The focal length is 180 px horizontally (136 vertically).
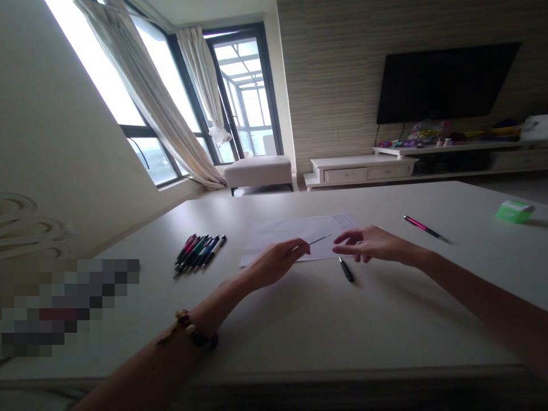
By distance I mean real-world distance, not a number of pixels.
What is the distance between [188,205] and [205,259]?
216.3 centimetres

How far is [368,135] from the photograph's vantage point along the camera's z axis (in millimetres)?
1864

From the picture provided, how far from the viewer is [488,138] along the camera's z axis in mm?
1658

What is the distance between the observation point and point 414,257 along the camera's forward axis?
0.772 ft

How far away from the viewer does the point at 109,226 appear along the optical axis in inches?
47.72

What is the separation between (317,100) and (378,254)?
212.6 centimetres

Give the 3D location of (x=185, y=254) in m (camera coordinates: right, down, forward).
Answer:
(-0.194, 0.145, 0.429)

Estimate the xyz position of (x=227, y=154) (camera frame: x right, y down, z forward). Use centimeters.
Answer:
(-95.9, -143.7, 391.8)

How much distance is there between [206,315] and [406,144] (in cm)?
221.0

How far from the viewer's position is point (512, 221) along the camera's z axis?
1.259 feet

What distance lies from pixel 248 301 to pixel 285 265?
0.268 ft

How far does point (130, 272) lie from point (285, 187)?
1704 millimetres

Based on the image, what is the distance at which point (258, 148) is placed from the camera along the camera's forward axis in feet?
17.62

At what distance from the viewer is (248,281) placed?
266 millimetres

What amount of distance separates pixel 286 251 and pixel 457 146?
2256 millimetres

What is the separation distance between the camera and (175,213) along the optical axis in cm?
232.3

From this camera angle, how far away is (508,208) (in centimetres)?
38.5

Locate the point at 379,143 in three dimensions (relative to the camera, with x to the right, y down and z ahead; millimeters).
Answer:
(1187, -923, 1908)
